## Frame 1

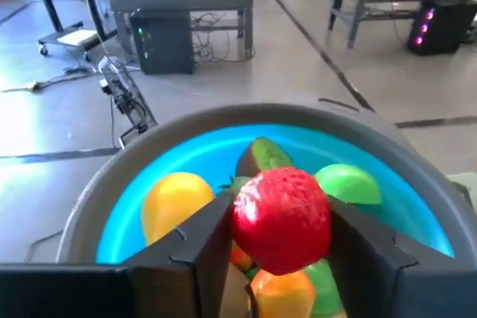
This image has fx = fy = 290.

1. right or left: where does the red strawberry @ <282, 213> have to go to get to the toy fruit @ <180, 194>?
Left.
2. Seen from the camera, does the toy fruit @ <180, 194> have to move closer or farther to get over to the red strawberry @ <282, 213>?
Closer.
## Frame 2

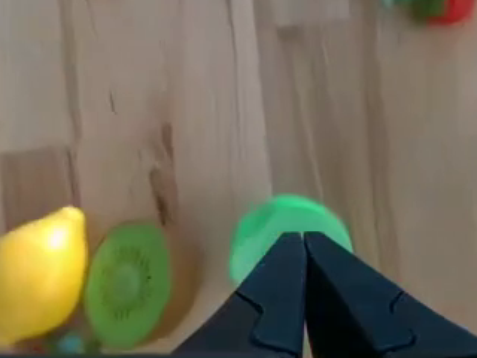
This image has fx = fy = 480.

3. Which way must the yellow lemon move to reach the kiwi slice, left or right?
Right.
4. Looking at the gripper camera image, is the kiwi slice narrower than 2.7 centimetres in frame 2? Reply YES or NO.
NO.
